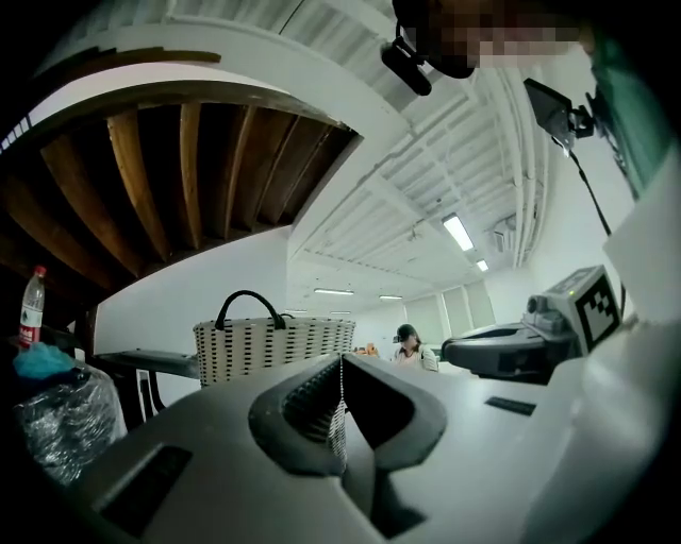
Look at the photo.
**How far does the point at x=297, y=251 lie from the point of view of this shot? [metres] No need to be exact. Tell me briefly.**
Depth: 2.2 meters.

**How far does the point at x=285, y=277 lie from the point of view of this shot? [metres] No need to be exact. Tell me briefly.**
Depth: 1.7 meters.

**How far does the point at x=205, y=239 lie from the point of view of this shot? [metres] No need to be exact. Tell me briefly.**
Depth: 1.2 meters.

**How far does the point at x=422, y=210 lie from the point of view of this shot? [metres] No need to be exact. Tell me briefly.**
Depth: 1.8 meters.

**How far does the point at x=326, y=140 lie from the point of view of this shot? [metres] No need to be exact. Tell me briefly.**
Depth: 1.0 meters.

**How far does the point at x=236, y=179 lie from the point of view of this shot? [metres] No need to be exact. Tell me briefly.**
Depth: 0.9 meters.

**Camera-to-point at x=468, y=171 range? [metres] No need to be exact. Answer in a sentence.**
The camera is 1.3 meters from the point at x=468, y=171.

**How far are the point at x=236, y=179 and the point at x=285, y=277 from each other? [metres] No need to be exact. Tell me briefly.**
Roughly 1.1 meters in a straight line.

